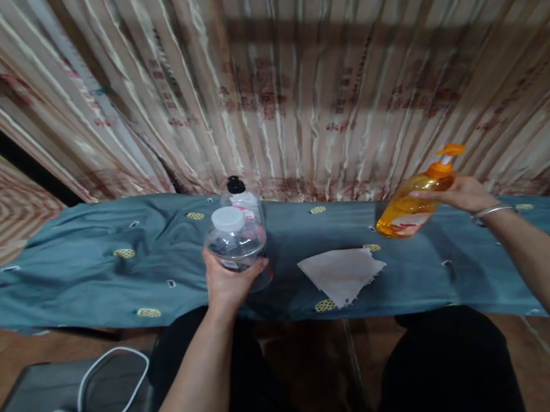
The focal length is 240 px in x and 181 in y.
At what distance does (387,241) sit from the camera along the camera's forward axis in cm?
52.4

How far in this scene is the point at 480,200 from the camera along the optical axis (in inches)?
13.04

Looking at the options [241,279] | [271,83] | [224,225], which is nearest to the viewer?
[224,225]

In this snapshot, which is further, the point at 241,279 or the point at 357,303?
the point at 357,303

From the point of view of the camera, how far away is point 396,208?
19.63 inches

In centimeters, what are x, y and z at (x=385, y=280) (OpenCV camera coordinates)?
(21.5, 19.1, 43.4)

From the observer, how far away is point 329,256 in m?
0.486

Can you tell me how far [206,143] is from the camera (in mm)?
1006

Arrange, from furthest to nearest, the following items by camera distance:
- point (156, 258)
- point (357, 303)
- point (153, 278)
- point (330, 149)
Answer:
point (330, 149)
point (156, 258)
point (153, 278)
point (357, 303)

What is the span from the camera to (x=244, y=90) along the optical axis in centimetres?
79.0

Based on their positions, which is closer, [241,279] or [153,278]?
[241,279]

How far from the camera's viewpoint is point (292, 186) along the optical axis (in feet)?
3.687

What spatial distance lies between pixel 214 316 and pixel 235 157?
0.889 meters

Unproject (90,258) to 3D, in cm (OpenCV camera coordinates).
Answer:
(-36.3, 14.1, 50.2)

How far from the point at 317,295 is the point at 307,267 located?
0.075m

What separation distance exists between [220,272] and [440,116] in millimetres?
976

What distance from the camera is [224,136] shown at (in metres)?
0.973

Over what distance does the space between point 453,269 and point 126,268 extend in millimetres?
659

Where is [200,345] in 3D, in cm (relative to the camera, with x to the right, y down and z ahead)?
(-8.8, 22.4, 28.4)

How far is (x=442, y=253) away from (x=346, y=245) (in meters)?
0.206

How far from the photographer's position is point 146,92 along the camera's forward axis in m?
0.818

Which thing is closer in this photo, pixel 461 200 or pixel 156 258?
pixel 461 200

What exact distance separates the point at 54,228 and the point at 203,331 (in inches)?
19.44
